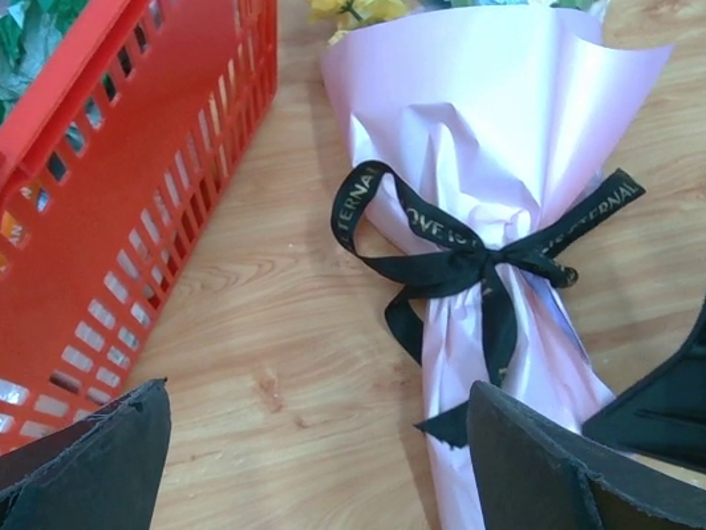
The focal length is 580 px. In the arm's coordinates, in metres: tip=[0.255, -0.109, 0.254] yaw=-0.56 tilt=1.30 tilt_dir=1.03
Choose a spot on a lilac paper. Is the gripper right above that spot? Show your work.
Lilac paper: pixel (486, 96)
Spot straight below the gripper: (346, 502)
Gap right in the picture: about 0.093 m
Gap up in the picture: about 0.228 m
Picture right, in the arm's axes = (cos(yaw), sin(yaw)) = (cos(-0.56), sin(-0.56)) = (0.847, -0.531)
Picture up, in the arm's axes = (-sin(yaw), cos(yaw)) = (0.531, 0.847)
Move = gap right * picture right + gap up * picture up = 0.093 * (0.847, -0.531) + 0.228 * (0.531, 0.847) = (0.200, 0.144) m
New position = tip + move = (0.255, -0.109) + (0.200, 0.144) = (0.455, 0.035) m
Distance to move = sqrt(0.200^2 + 0.144^2) = 0.246 m
Lined up (within 0.02 m)? 0.246 >= 0.02, so no
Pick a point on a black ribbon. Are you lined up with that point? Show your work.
Black ribbon: pixel (434, 275)
Spot straight below the gripper: (346, 502)
Gap right in the picture: about 0.059 m
Gap up in the picture: about 0.130 m
Picture right, in the arm's axes = (cos(yaw), sin(yaw)) = (cos(-0.56), sin(-0.56)) = (0.847, -0.531)
Picture up, in the arm's axes = (-sin(yaw), cos(yaw)) = (0.531, 0.847)
Move = gap right * picture right + gap up * picture up = 0.059 * (0.847, -0.531) + 0.130 * (0.531, 0.847) = (0.119, 0.079) m
New position = tip + move = (0.255, -0.109) + (0.119, 0.079) = (0.374, -0.030) m
Distance to move = sqrt(0.119^2 + 0.079^2) = 0.143 m
Lined up (within 0.02 m)? 0.143 >= 0.02, so no
